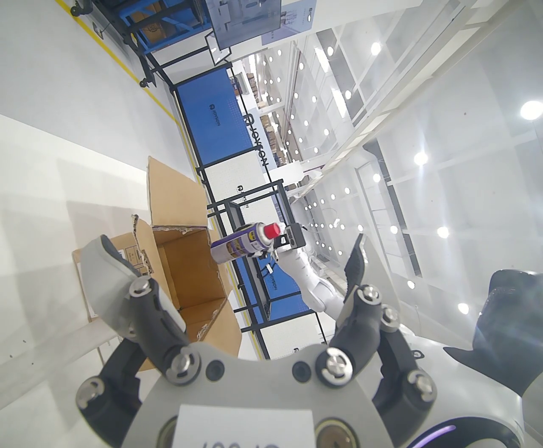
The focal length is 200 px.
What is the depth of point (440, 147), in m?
3.85
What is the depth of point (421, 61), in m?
3.36
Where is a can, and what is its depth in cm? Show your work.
Pixel: (253, 238)
Opposite edges: (241, 228), (249, 255)
Span in the image = sqrt((249 - 241)**2 + (255 - 228)**2) = 28 px
Real span ~ 6.9 cm
Distance from the camera = focal length * real span / span in the image = 200 * 6.9 / 28 = 49.3 cm
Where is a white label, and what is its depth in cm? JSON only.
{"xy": [202, 427], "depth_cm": 4.8}
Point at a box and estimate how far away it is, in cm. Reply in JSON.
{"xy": [172, 249], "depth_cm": 63.3}
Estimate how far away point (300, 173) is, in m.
5.81
